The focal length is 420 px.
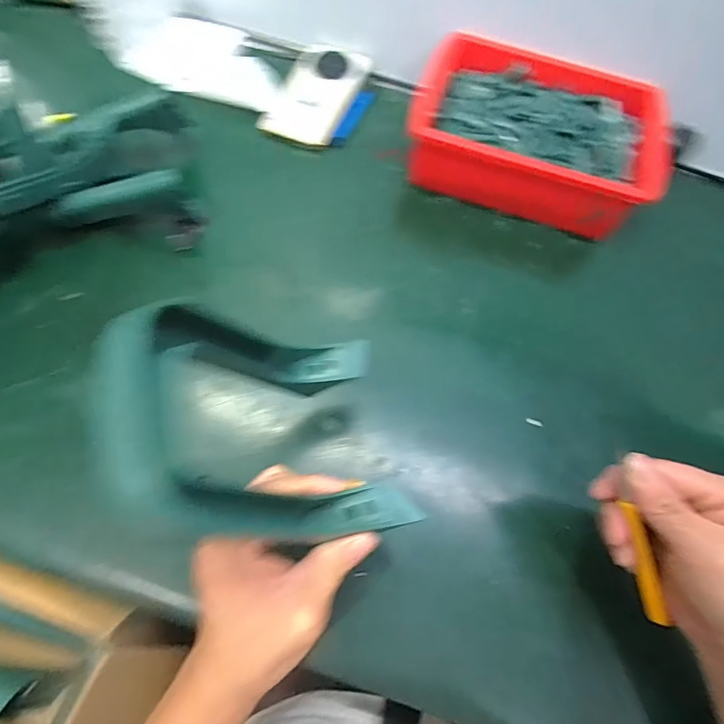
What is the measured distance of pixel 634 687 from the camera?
0.295m

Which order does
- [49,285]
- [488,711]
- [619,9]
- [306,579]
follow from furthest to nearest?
[619,9] > [49,285] > [488,711] > [306,579]

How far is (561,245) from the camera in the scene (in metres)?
0.461

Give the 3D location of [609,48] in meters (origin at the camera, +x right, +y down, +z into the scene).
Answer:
(0.714, -0.906, 1.210)

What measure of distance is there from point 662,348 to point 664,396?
0.166 ft

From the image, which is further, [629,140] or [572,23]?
[572,23]

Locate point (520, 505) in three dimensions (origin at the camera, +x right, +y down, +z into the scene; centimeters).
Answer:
(12.6, 11.4, 33.3)

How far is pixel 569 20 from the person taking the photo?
50.34 inches

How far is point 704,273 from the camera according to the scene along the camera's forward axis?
449mm

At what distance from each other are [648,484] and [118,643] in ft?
1.180

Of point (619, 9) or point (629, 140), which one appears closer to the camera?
point (629, 140)

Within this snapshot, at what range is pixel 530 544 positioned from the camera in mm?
327

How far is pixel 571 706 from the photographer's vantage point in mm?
290

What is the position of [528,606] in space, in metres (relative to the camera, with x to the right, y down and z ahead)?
(0.124, 0.182, 0.312)

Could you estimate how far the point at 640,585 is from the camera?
0.281 metres

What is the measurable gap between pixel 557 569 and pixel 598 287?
0.298m

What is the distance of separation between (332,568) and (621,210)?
0.447 metres

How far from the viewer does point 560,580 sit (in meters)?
0.323

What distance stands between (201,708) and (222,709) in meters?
0.010

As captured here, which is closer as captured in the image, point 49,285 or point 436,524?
point 436,524

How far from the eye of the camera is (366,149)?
493mm

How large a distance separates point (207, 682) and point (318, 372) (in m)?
0.180

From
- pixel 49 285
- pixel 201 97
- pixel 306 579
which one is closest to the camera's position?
pixel 306 579
